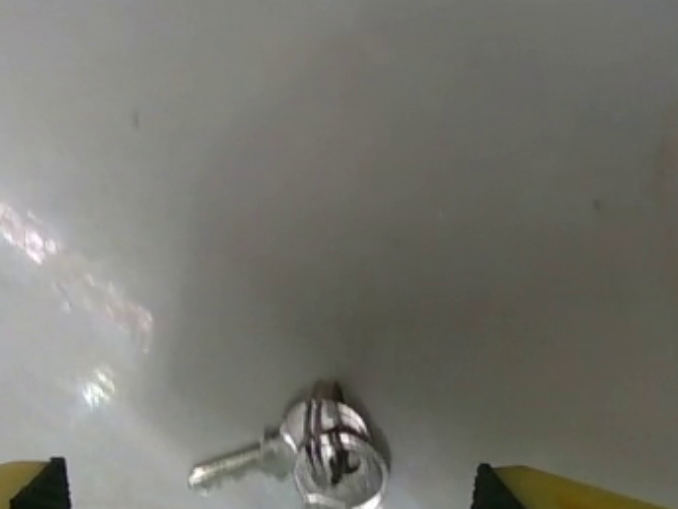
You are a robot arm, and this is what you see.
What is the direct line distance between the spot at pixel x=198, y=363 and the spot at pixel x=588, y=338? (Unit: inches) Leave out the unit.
2.3

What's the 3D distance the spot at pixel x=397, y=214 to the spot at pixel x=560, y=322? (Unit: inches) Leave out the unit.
1.1

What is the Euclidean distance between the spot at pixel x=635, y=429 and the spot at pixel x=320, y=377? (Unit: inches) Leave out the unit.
1.8

